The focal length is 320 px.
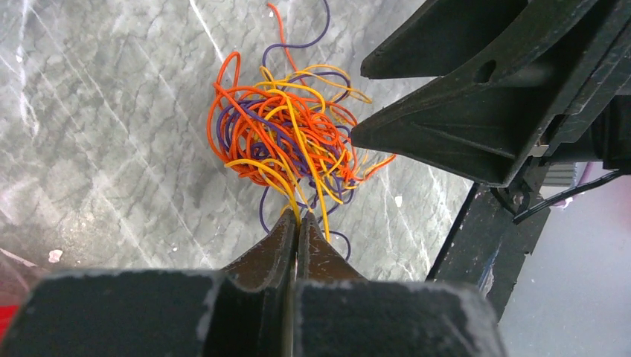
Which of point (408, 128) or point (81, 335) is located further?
point (408, 128)

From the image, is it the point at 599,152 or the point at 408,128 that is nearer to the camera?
the point at 408,128

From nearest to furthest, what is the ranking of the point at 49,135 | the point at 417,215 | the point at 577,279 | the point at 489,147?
the point at 489,147
the point at 49,135
the point at 417,215
the point at 577,279

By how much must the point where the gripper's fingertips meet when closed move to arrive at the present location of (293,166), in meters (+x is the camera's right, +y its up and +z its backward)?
(-0.006, 0.025, -0.028)

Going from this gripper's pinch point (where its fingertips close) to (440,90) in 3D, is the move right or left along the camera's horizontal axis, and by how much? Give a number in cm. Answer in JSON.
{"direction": "right", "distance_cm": 5.7}

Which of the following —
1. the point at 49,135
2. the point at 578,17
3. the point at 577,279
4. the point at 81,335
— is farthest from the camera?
the point at 577,279

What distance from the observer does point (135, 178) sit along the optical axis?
191mm

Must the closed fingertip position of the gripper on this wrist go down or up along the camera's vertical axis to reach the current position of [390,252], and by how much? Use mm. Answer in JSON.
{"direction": "down", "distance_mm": 46}

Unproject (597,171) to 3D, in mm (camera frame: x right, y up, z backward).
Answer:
(397, 13, -445)

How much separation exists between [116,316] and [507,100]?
0.474ft

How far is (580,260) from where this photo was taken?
434 mm

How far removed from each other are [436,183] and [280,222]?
22.3 cm

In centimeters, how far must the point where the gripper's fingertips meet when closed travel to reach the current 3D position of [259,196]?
8.4

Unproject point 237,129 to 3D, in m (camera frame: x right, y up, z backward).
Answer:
(-0.043, 0.029, -0.180)

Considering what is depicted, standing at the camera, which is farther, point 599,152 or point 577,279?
point 577,279

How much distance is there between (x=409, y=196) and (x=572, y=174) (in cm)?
28.2

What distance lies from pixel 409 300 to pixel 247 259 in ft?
0.212

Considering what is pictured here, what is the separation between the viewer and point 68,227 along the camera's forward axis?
0.176 meters

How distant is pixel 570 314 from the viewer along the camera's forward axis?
422mm

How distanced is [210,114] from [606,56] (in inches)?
7.44

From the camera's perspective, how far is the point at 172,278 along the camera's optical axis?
34 millimetres

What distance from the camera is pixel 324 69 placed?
0.249 m

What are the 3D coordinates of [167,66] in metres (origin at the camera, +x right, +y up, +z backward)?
(-0.091, 0.071, -0.198)

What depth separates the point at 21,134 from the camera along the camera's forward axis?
0.166 meters

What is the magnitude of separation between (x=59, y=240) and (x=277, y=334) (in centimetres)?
17.3

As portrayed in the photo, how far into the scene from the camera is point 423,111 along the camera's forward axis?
14.4 cm

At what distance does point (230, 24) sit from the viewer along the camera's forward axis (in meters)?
0.215
